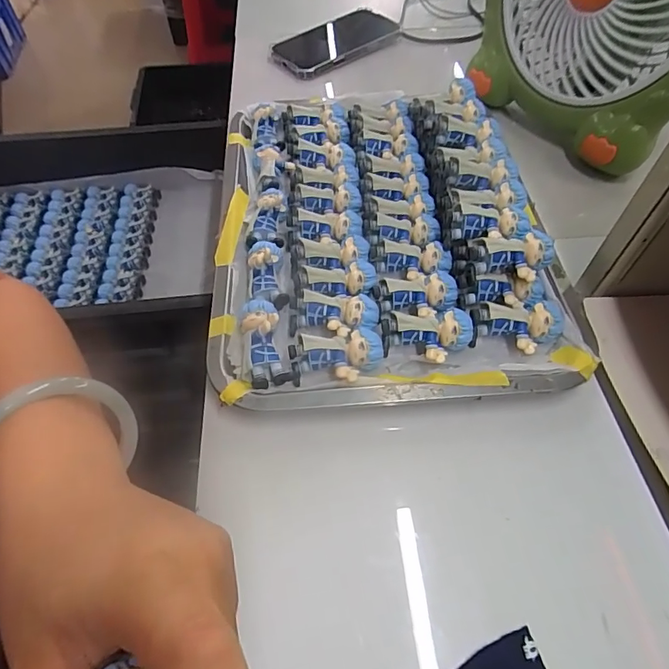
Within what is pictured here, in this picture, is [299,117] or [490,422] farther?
[299,117]

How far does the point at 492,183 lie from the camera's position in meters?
0.363

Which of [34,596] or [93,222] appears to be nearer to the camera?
[34,596]

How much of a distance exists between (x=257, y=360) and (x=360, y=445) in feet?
0.281

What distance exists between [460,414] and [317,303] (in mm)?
121

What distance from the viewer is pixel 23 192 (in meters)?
0.833

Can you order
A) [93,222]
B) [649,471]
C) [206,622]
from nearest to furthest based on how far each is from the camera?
[206,622]
[649,471]
[93,222]

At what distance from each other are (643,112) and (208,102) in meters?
1.225

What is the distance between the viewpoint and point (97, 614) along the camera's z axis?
124mm

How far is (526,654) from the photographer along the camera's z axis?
23.1cm

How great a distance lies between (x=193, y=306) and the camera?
0.573 metres

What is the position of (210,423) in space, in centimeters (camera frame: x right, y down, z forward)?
(-8.0, 5.8, 30.0)

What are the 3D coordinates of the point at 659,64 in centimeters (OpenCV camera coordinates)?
(25.3, -21.0, 35.9)

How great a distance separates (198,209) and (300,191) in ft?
1.785

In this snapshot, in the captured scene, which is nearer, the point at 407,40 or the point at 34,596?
the point at 34,596

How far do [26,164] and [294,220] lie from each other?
70.3 cm

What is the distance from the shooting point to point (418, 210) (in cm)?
38.0

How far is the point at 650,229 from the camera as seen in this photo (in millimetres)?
284

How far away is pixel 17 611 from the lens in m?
0.135

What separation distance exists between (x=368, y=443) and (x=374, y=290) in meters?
0.109

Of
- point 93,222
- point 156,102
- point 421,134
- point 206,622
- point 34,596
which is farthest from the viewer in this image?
point 156,102

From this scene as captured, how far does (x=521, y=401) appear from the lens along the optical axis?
0.298m

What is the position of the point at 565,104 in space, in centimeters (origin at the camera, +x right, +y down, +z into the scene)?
(21.3, -21.2, 42.5)
